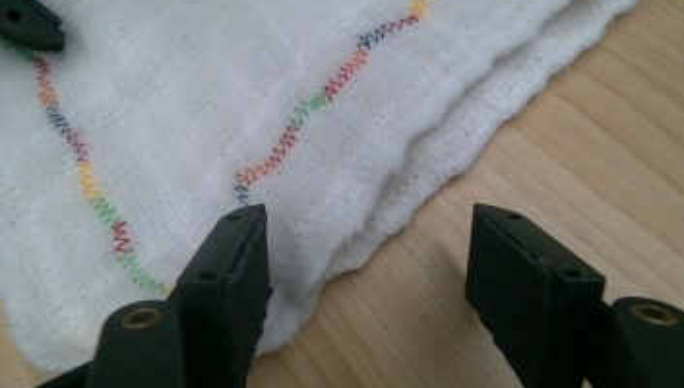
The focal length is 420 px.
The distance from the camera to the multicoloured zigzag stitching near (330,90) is 12.3 centimeters.
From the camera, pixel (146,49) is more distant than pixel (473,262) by 4.5 centimeters.
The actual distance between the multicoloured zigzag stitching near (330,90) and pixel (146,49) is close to 6.3 centimeters.
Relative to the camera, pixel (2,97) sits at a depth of 12.8 centimeters.
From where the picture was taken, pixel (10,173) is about 11.9 centimeters away.
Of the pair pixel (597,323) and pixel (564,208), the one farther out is pixel (564,208).
